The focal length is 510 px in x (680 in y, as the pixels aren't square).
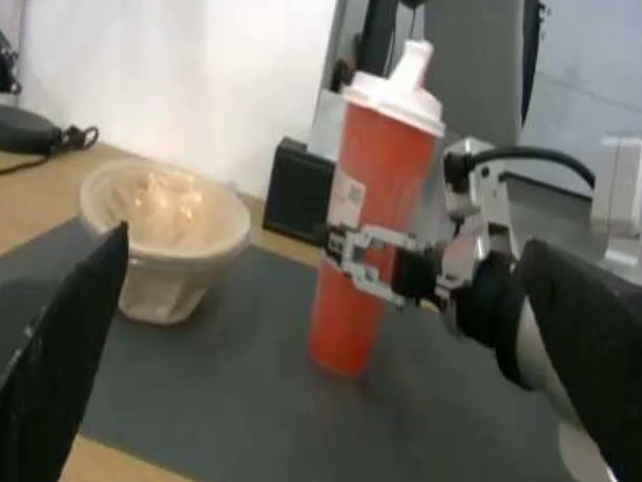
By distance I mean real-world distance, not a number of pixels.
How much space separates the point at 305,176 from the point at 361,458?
405 millimetres

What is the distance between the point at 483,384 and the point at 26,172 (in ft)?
1.889

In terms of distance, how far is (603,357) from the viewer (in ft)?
0.344

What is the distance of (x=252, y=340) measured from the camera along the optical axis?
445 mm

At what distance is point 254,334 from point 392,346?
0.146 m

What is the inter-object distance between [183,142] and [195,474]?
640 mm

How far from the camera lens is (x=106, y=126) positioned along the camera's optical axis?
86.9 cm

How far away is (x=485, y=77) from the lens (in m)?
1.807

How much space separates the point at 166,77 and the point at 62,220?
372 millimetres

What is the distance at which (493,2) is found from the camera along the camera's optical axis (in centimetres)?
169.7

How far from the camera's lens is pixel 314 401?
0.395 m

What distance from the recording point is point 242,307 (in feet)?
1.620

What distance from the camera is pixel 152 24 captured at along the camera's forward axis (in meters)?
0.839

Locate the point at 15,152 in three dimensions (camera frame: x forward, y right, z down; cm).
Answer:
(66.7, -42.2, -9.2)

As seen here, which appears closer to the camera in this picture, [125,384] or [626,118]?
[125,384]

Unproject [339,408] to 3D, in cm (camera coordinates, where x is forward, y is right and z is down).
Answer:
(39.7, 1.4, 9.8)

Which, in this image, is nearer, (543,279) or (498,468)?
(543,279)

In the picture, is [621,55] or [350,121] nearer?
[350,121]

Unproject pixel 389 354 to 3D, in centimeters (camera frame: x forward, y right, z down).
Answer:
(50.2, 6.5, 8.3)

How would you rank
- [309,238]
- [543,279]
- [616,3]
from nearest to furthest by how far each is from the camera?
[543,279]
[309,238]
[616,3]

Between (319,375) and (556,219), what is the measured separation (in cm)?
275.9

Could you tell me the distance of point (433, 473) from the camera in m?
0.365

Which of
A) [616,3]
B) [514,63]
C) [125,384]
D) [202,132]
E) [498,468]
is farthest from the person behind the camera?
[616,3]
